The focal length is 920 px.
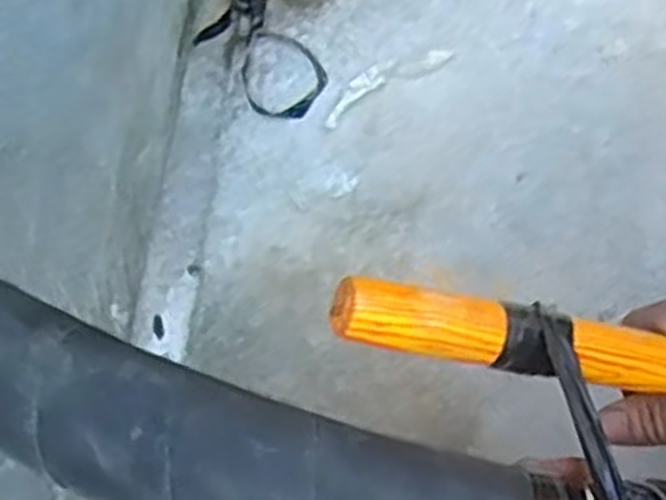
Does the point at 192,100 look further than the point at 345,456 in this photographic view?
Yes

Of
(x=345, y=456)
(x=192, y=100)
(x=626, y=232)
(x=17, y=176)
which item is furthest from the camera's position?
(x=192, y=100)

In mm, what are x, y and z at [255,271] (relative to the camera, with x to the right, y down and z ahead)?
(-66, 21, 840)

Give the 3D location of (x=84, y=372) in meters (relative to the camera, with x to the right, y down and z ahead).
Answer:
(-0.074, 0.038, 0.296)

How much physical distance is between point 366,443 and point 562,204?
588 mm

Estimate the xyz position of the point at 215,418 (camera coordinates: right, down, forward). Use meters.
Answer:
(-0.035, 0.052, 0.286)

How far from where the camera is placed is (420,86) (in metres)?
0.904

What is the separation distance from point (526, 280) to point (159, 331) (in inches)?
12.93

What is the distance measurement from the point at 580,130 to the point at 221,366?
393 millimetres

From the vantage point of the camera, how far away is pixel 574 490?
0.969 ft

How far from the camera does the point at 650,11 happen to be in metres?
0.930

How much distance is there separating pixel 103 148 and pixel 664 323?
0.546 m

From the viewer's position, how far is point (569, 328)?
0.337m

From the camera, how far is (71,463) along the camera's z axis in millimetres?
293

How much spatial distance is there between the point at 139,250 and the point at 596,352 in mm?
590

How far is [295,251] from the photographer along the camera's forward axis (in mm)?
845

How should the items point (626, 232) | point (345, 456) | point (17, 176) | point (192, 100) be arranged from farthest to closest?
point (192, 100) > point (626, 232) > point (17, 176) > point (345, 456)

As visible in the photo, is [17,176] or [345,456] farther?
[17,176]

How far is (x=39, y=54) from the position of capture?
0.689m

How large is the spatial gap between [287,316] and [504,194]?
0.226 meters

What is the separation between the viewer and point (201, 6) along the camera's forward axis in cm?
101.1

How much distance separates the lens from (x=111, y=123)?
2.658ft
